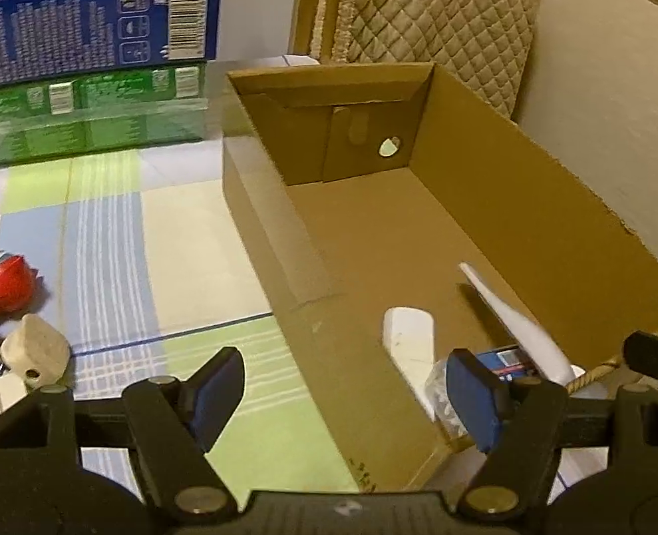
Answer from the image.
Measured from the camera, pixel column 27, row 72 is 39 cm away.
